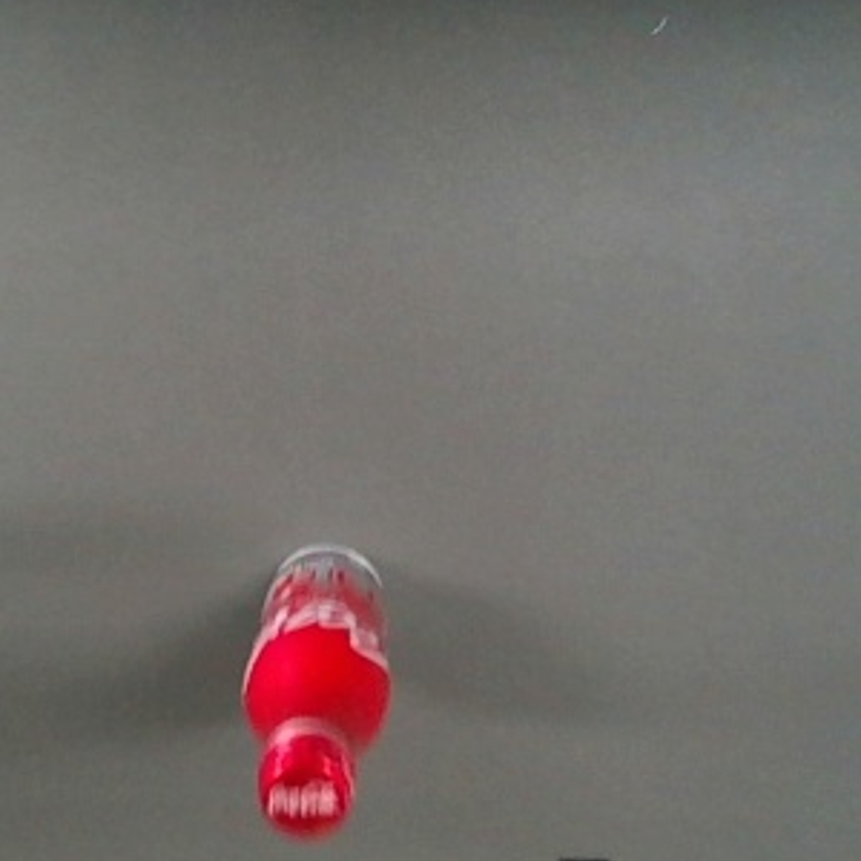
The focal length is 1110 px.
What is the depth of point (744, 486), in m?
0.47
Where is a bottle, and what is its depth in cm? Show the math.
Position in the image: (317, 678)
Edges: (245, 691), (388, 691)
Span in pixels = 388 − 245 = 143 px
True span ≈ 4.9 cm
Depth = focal length × true span ÷ span in pixels = 1110 × 4.9 ÷ 143 = 38.0 cm
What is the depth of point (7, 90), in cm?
44.8
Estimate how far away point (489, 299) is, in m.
0.46
